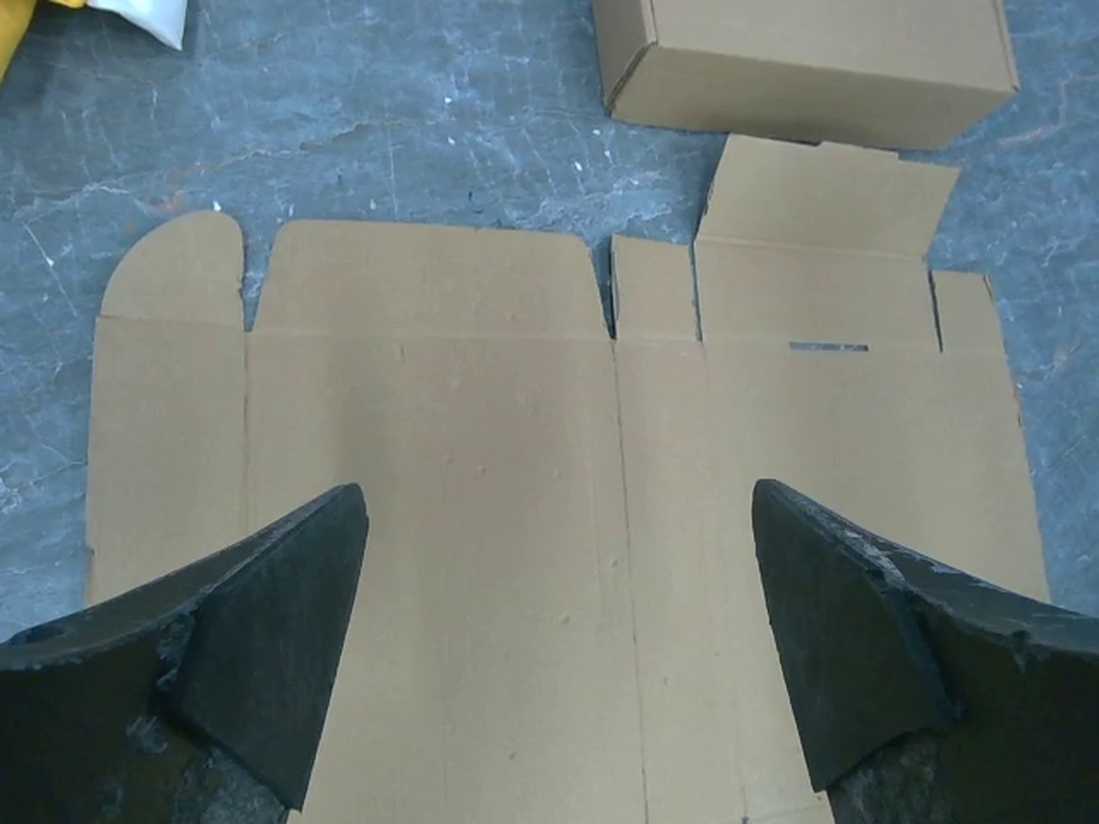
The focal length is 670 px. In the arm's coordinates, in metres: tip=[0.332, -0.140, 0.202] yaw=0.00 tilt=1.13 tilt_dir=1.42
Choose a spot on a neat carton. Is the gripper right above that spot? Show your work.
Neat carton: pixel (868, 72)
Spot straight below the gripper: (433, 533)
Offset right in the image ≈ 0.226 m
Offset up in the image ≈ 0.257 m
Image right, in the arm's axes = (cos(yaw), sin(yaw)) = (cos(0.00), sin(0.00)) = (1.000, 0.000)
Image up, in the arm's axes = (-sin(yaw), cos(yaw)) = (0.000, 1.000)
Move = offset right × image right + offset up × image up = 0.226 × (1.000, 0.000) + 0.257 × (0.000, 1.000) = (0.226, 0.257) m
Goal = tip + move = (0.332, -0.140) + (0.226, 0.257) = (0.558, 0.117) m
Distance to move = √(0.226² + 0.257²) = 0.342 m
Lined up (within 0.02 m)? 0.342 ≥ 0.02, so no
